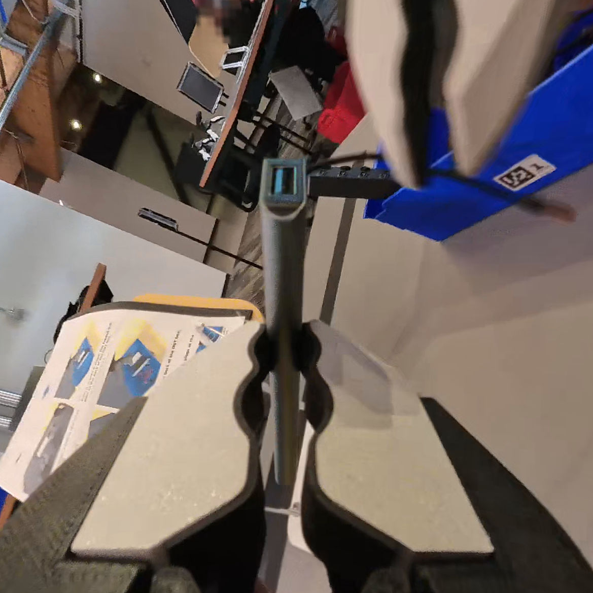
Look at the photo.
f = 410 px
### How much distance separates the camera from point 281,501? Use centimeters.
60.7 centimeters.

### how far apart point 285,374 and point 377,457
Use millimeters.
53 millimeters.

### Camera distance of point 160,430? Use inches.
3.2 inches.

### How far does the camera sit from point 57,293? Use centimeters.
444.7 centimeters.

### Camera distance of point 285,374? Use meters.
0.124 meters.

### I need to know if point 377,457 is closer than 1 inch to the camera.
Nope.

